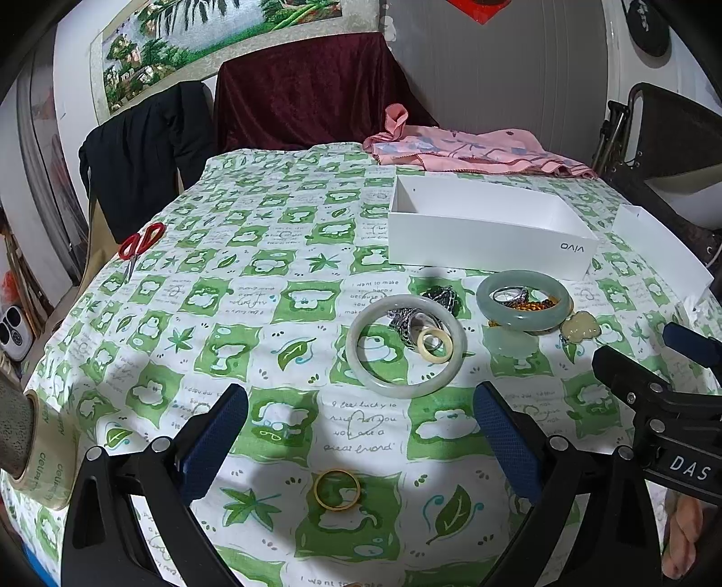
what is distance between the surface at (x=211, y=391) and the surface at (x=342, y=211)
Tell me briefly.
Between the surface at (x=211, y=391) and the surface at (x=342, y=211), the distance is 23 centimetres.
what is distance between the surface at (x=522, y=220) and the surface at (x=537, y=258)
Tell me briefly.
Between the surface at (x=522, y=220) and the surface at (x=537, y=258), the distance is 9 centimetres.
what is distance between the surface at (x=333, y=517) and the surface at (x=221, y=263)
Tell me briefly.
Between the surface at (x=333, y=517) and the surface at (x=221, y=263), the distance is 23 centimetres.
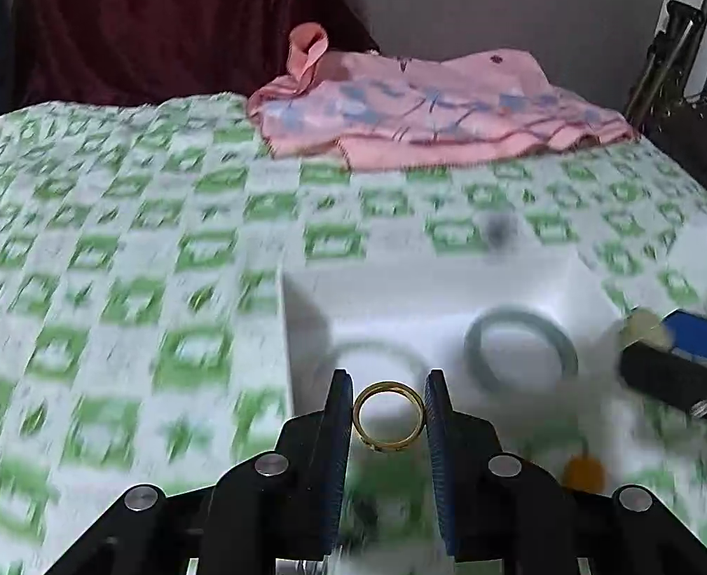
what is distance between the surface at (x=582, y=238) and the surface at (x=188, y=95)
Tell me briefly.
Between the surface at (x=582, y=238) and the surface at (x=188, y=95), the distance is 50 centimetres.
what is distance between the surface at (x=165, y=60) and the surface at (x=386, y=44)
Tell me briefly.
Between the surface at (x=165, y=60) and the surface at (x=386, y=44), the distance is 40 centimetres.
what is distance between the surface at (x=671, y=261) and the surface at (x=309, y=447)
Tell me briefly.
Between the surface at (x=671, y=261) and the surface at (x=309, y=447), the distance is 38 centimetres.
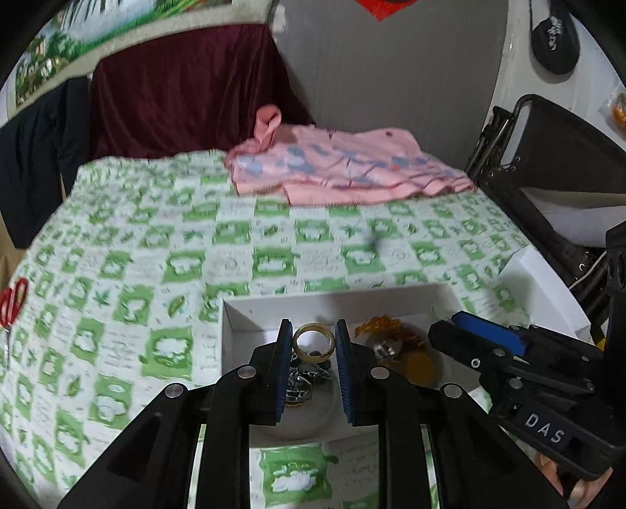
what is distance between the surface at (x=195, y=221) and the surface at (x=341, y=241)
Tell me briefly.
Between the surface at (x=195, y=221) and the surface at (x=341, y=241), the distance is 18 centimetres.
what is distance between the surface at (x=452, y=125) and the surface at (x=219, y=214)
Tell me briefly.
Between the surface at (x=452, y=125) and the surface at (x=219, y=214), the distance is 79 centimetres.
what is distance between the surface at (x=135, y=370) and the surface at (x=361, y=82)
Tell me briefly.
Between the surface at (x=135, y=370) and the surface at (x=361, y=82), the distance is 76 centimetres.
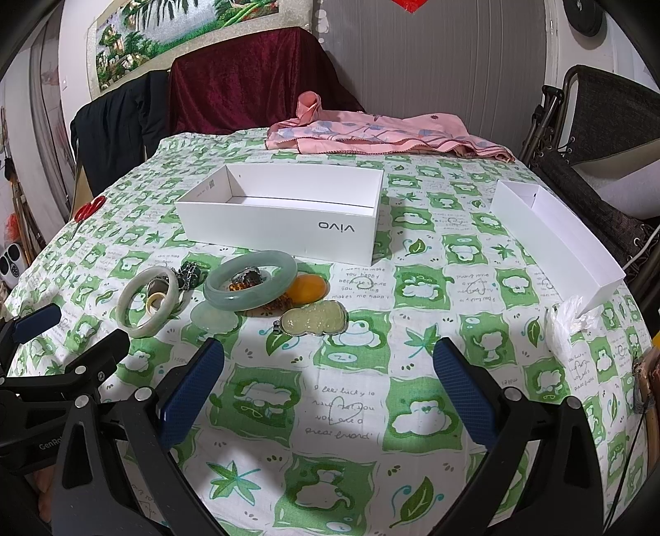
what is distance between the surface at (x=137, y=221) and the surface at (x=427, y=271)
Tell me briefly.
Between the surface at (x=137, y=221) and the surface at (x=427, y=271), the distance is 36 centimetres.
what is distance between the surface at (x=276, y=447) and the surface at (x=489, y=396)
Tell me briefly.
Between the surface at (x=276, y=447) and the surface at (x=489, y=396), the distance is 10 centimetres.
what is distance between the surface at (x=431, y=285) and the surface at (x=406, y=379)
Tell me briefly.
Between the surface at (x=431, y=285) and the surface at (x=406, y=379), the distance is 8 centimetres.
